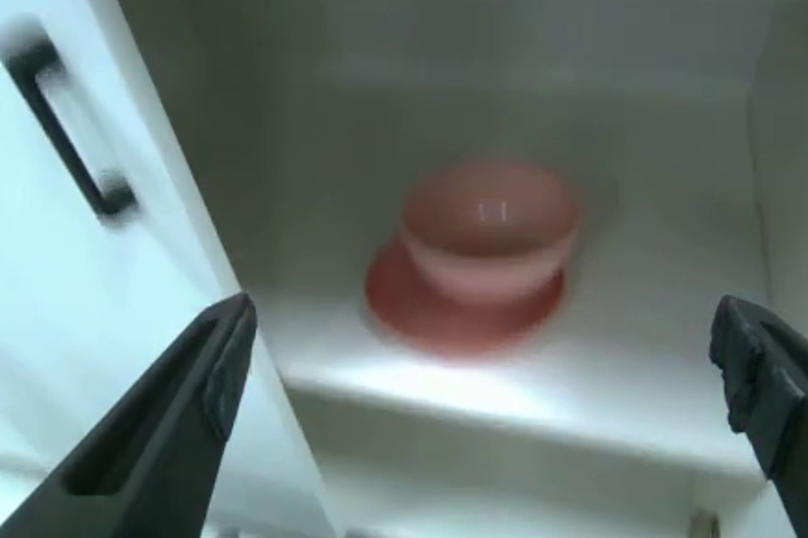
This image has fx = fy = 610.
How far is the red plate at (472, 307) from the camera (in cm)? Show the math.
Actual span ≈ 15.0 cm
Opposite edges: (365, 288), (543, 320)
Span in pixels = √((543 − 365)² + (320 − 288)²) = 181 px
Distance = focal length × actual span / span in pixels = 610 × 15.0 / 181 = 50.6 cm
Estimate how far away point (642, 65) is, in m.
0.68
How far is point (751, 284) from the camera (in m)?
0.48
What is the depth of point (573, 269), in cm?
51.6
